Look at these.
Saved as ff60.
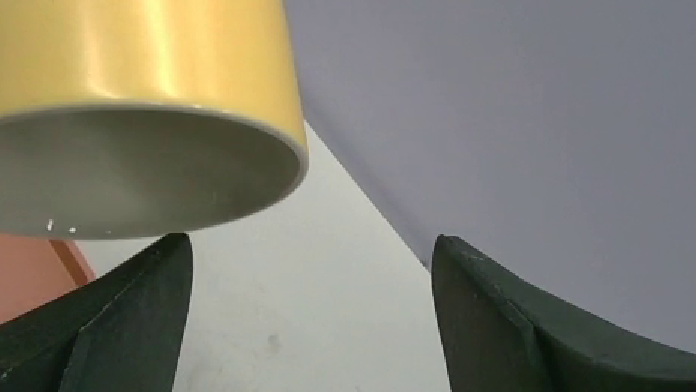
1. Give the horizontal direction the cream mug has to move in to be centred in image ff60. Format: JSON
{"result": "right"}
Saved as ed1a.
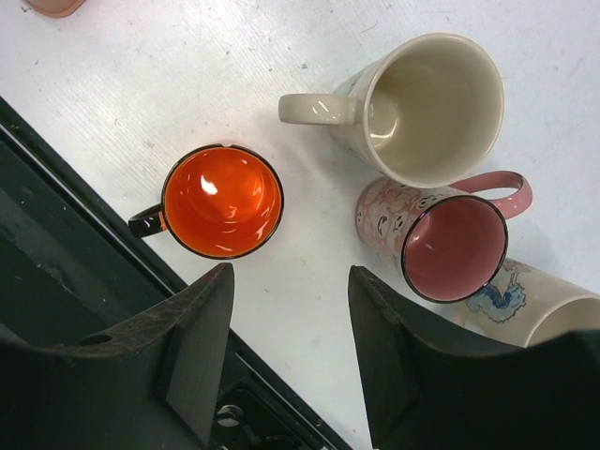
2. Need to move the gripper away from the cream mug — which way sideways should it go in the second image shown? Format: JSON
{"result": "left"}
